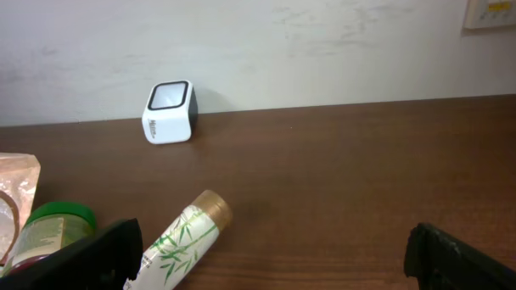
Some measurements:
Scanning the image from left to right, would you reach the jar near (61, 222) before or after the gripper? before
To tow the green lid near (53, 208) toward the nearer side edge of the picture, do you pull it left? yes
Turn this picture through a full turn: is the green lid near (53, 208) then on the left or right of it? left
